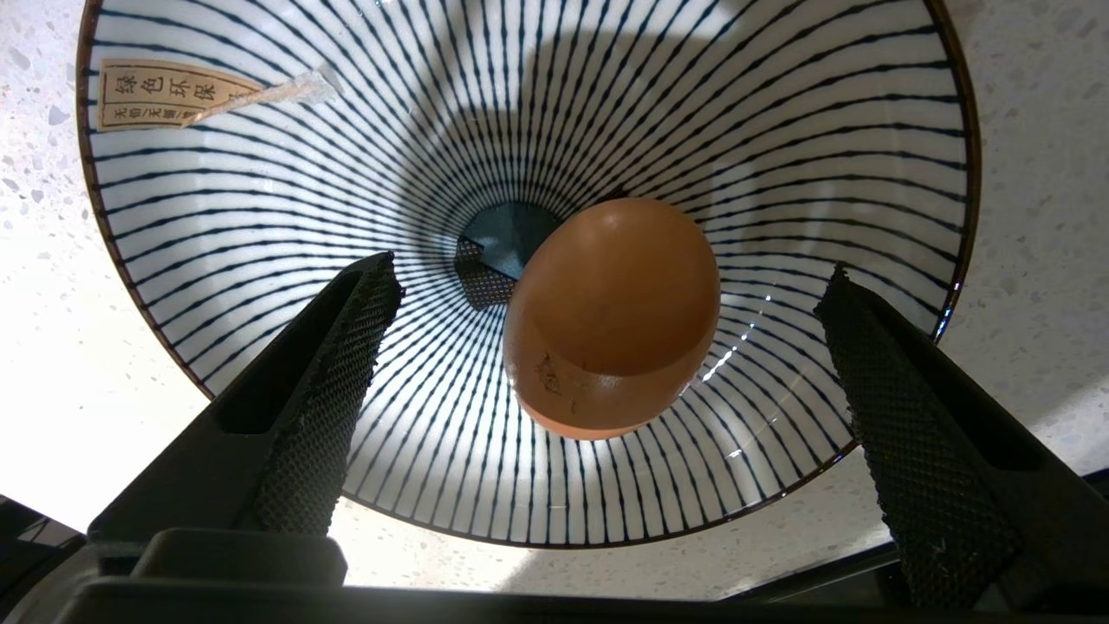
Tell me the width of the egg near [611, 316] in the real world. Measure in centimeters. Digits only. -> 4.1
Checking: how far is the striped bowl near [260, 172] from my camera right now (centimeters)? Digits only. -> 13.3
Not the pixel distance, the real one: how far is the striped bowl near [260, 172] from the egg near [611, 316] (centimeters)? Digits only. -> 9.3
From where this photo was taken, how far away is the egg near [611, 316] (centimeters)? Digits only. -> 10.3
